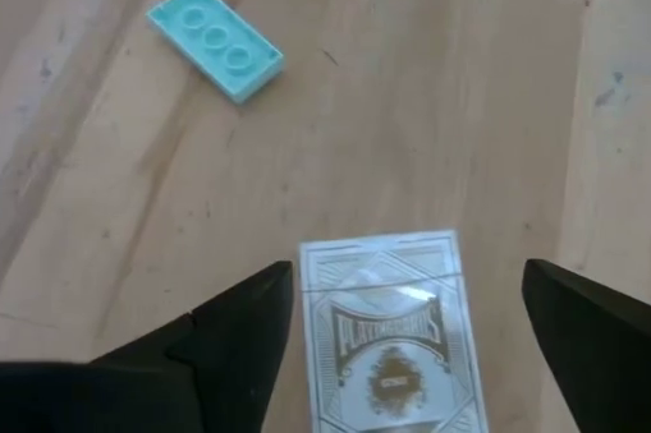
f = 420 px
<question>Is the light-blue block higher or lower than the gripper's aim point in the wrist camera, and by what distance, in inches?</question>
<answer>Up by 2.3 inches</answer>
<question>How far to the left or right of where the gripper is pointing is the light-blue block, in inches?</question>
<answer>Left by 3.2 inches</answer>
<question>Looking down the gripper's axis, how far ahead of the tips is the light-blue block, in inches?</question>
<answer>4.7 inches</answer>
